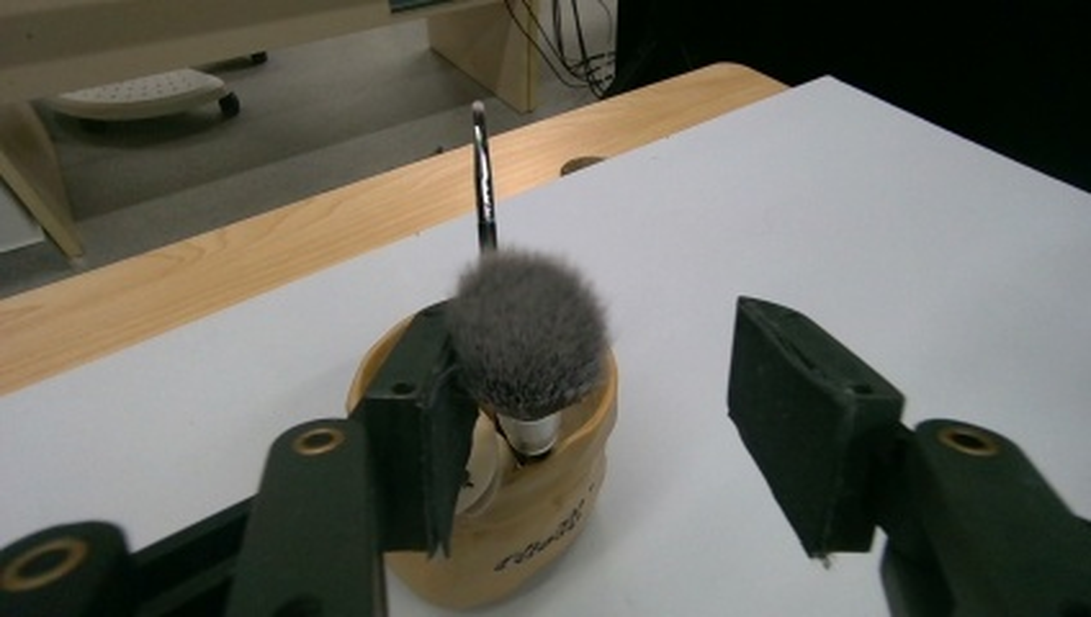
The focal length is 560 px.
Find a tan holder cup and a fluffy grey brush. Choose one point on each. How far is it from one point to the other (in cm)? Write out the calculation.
Tan holder cup: pixel (521, 525), depth ≈ 15.4 cm
Fluffy grey brush: pixel (523, 312), depth ≈ 7.9 cm
Gap across the image ≈ 5.9 cm
Depth gap = 15.4 - 7.9 = 7.5 cm
Total distance = √(gap across the image² + depth gap²) = √(5.9² + 7.5²) = 9.5 cm
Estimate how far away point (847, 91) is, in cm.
47.1
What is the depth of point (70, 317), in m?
0.293
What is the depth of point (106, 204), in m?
1.316
